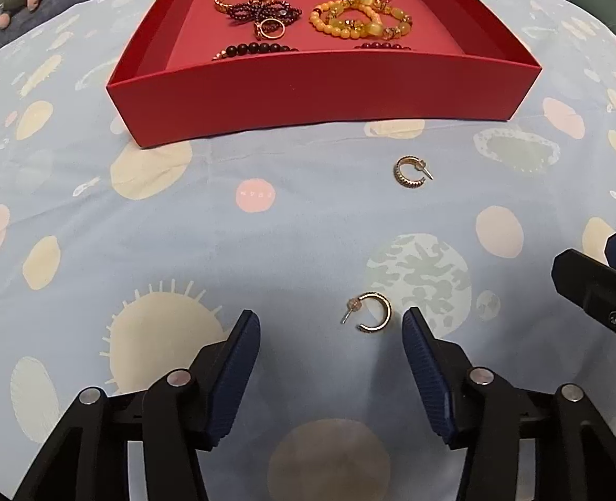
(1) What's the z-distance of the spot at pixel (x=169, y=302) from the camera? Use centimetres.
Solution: 13.5 centimetres
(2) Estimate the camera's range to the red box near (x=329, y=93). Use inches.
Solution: 5.9 inches
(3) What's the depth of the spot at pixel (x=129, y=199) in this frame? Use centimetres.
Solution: 15.5 centimetres
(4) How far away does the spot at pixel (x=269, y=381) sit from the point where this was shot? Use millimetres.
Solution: 123 millimetres
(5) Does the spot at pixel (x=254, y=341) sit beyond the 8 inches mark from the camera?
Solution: no
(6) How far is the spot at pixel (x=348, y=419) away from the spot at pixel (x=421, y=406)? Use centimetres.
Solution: 3.0 centimetres
